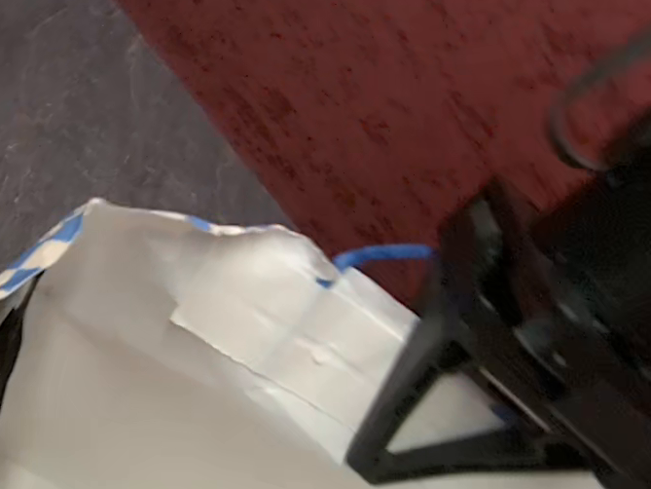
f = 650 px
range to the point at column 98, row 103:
55.8 cm
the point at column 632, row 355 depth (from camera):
20.8 cm
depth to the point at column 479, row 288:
21.8 cm
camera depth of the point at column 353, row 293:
23.5 cm
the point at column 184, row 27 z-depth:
68.3 cm
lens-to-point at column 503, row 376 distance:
21.7 cm
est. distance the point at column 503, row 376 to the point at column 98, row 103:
44.9 cm
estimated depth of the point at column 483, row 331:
21.3 cm
